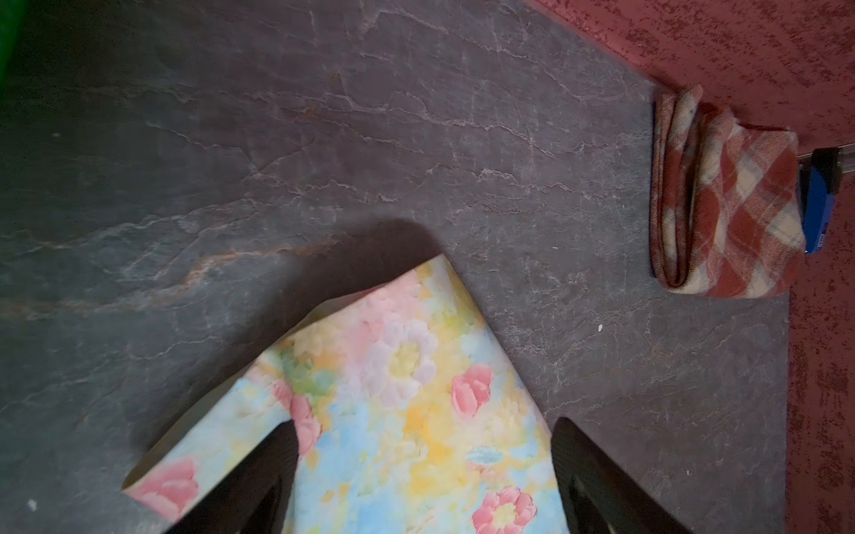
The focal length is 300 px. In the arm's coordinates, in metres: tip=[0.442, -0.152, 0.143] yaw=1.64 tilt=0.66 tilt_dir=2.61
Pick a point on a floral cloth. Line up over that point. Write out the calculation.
Floral cloth: at (393, 381)
Where the gripper would land: (363, 371)
Error right in the picture ≈ 0.019 m
Error up in the picture ≈ -0.008 m
Picture right, in the arm's axes = (cos(yaw), sin(yaw)) = (cos(1.64), sin(1.64)) = (-0.069, 0.998)
Picture up, in the arm's axes = (-sin(yaw), cos(yaw)) = (-0.998, -0.069)
Move = error right · picture right + error up · picture up = 0.019 · (-0.069, 0.998) + (-0.008) · (-0.998, -0.069) = (0.007, 0.020) m
Target = tip + move = (0.442, -0.152) + (0.007, 0.020) = (0.449, -0.132) m
Distance to move = √(0.007² + 0.020²) = 0.021 m
Lined up to begin with (within 0.02 m)? 0.021 ≥ 0.02, so no
